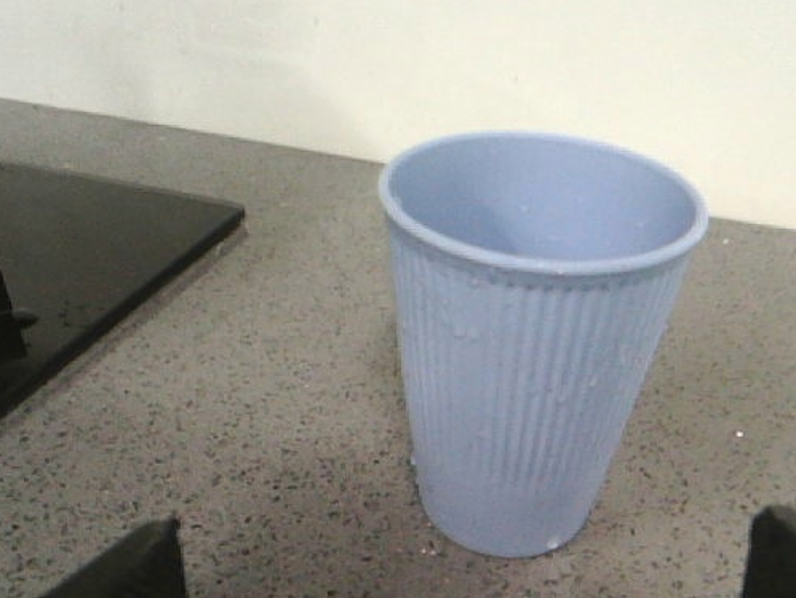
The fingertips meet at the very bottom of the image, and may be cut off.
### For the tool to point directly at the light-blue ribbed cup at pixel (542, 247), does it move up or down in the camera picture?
Up

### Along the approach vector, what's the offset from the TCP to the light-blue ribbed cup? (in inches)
5.2 inches

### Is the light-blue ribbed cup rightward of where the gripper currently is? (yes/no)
Yes

